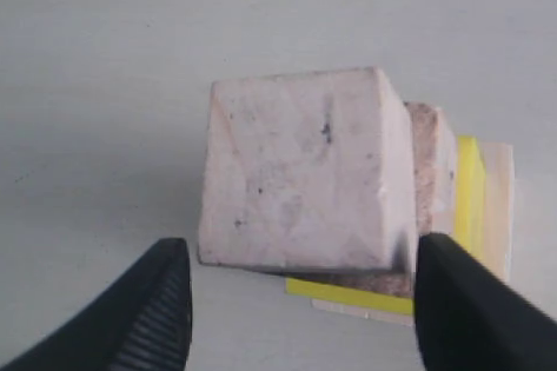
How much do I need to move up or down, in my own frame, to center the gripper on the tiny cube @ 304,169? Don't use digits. Two centimetres up.
